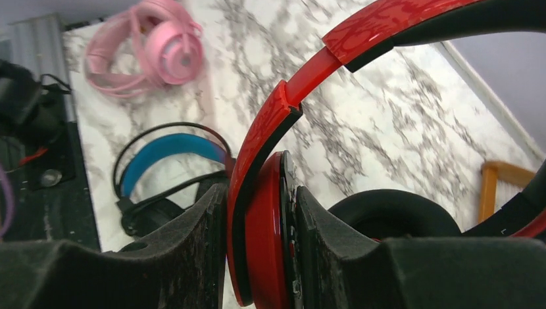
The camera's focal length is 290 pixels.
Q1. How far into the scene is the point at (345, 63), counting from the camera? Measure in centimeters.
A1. Its depth is about 8.4 centimeters.

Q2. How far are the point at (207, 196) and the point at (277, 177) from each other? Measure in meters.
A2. Estimated: 0.033 meters.

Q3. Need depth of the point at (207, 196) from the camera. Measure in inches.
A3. That's 4.9 inches.

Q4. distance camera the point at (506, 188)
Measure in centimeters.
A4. 46.7 centimeters.

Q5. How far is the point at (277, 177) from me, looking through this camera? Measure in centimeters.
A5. Looks like 11.2 centimeters.

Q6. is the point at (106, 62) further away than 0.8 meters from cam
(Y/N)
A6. N.

